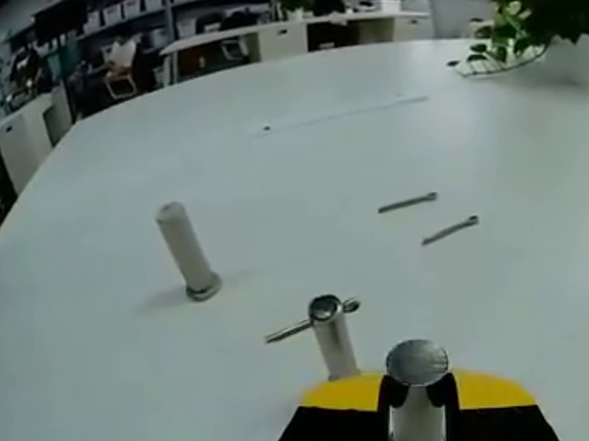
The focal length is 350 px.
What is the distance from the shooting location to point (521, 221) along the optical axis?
0.767 ft

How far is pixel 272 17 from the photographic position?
3375 millimetres

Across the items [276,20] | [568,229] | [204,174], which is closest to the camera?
[568,229]

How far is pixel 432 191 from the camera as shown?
0.947ft

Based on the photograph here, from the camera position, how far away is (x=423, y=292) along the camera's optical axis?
201mm

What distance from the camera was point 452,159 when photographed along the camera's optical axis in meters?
0.328

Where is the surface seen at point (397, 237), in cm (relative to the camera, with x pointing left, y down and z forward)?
(-7.4, 1.3, 24.6)

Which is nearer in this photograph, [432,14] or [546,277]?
[546,277]

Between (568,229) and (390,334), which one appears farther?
(568,229)

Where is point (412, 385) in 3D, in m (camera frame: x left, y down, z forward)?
(-0.032, 0.050, 0.093)

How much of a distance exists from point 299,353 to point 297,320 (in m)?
0.024

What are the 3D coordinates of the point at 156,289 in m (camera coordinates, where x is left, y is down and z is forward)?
(0.108, 0.050, 0.250)

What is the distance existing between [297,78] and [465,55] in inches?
19.61

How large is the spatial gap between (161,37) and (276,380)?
546.0 centimetres

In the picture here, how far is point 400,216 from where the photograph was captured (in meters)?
0.267

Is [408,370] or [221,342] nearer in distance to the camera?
[408,370]

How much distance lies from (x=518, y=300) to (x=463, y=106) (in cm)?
37.7

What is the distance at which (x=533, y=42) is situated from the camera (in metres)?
0.509

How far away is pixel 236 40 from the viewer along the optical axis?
155.94 inches

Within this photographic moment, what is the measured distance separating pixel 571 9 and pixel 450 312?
27.95 inches

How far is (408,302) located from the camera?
0.648ft

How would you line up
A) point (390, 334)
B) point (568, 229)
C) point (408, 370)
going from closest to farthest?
point (408, 370) < point (390, 334) < point (568, 229)
